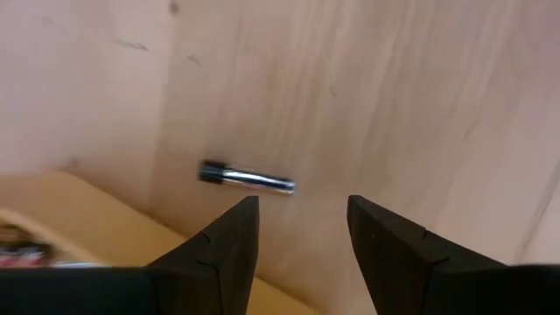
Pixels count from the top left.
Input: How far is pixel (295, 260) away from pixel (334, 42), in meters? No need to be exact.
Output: ~0.11 m
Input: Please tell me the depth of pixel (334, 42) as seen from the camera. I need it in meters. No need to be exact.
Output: ~0.12 m
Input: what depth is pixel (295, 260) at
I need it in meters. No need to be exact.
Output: ~0.15 m
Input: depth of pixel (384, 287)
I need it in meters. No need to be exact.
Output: ~0.08 m
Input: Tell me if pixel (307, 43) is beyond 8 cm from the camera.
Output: Yes
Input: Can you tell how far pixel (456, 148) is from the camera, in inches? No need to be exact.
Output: ~5 in
